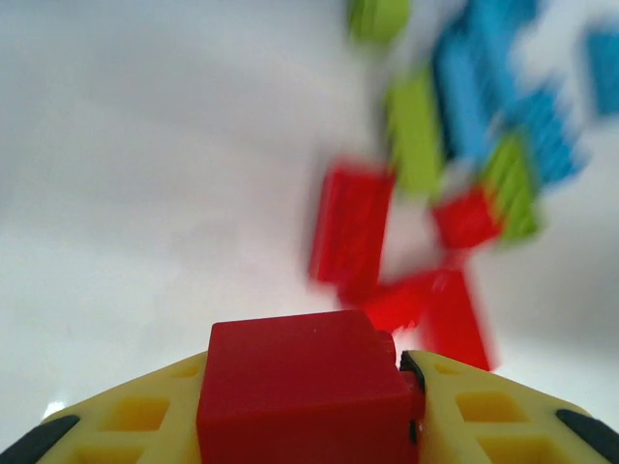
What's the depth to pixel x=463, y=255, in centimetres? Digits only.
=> 22
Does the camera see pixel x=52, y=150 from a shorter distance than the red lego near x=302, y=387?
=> no
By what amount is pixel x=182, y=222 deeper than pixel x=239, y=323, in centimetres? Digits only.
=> 10
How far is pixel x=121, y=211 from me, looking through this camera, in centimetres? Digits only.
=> 18
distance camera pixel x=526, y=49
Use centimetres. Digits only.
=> 25
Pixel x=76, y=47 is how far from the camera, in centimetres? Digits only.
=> 18
